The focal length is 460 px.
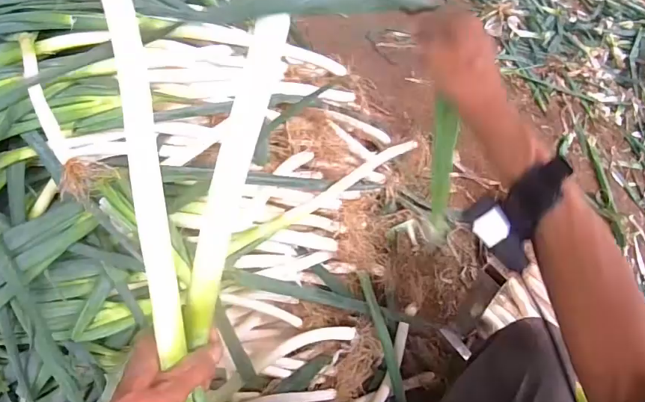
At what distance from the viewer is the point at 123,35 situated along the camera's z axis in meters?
0.275

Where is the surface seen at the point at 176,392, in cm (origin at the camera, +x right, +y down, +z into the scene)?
(-10.3, 13.9, 30.1)

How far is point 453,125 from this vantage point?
0.475m

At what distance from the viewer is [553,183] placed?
13.00 inches

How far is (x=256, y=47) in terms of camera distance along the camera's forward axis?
752 millimetres

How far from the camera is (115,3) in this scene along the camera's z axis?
269mm

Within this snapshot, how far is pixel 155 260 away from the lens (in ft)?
1.010

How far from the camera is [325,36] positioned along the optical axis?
1517 mm

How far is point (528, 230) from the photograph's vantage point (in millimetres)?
354

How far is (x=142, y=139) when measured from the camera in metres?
0.291

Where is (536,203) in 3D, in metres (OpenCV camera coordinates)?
(0.173, -0.004, 0.342)
